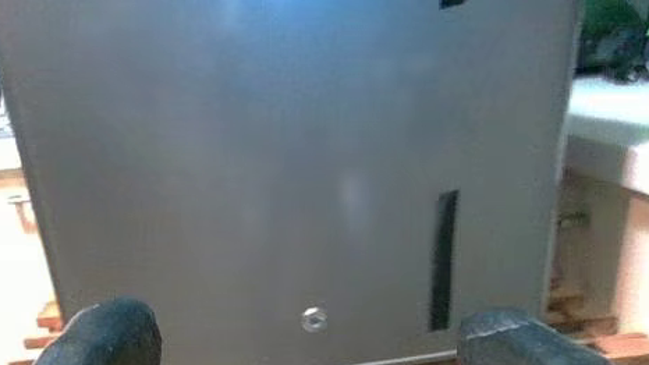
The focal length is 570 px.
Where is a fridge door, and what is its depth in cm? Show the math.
Position in the image: (275, 141)
Opposite edges: (22, 159), (561, 159)
Size in pixels = 561 − 22 = 539 px
Physical size ≈ 39.4 cm
Depth = focal length × physical size / size in pixels = 570 × 39.4 / 539 = 41.7 cm
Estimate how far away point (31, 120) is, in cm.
38.0
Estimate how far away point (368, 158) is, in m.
0.41
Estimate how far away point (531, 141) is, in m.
0.41
